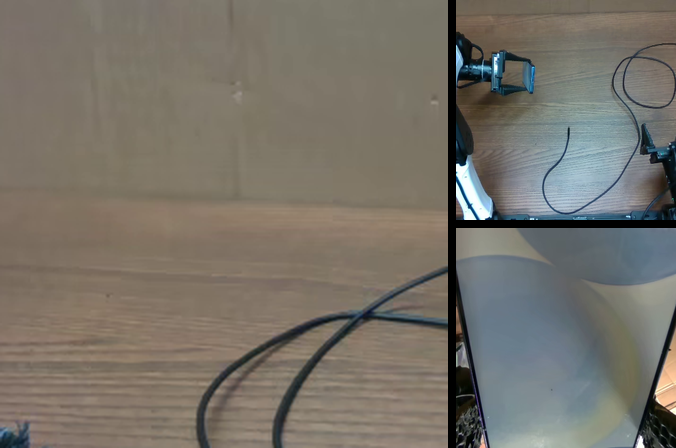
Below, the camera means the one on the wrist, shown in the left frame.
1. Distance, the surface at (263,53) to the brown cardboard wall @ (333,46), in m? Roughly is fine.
About 0.07 m.
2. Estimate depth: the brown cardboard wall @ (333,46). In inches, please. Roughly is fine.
23 in from the camera.
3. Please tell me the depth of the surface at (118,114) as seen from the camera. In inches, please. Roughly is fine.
26 in.
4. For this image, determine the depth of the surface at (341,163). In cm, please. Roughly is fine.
Estimated at 62 cm.
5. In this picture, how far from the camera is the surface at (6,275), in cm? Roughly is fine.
Somewhere near 55 cm.
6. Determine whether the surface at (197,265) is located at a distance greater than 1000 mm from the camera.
No
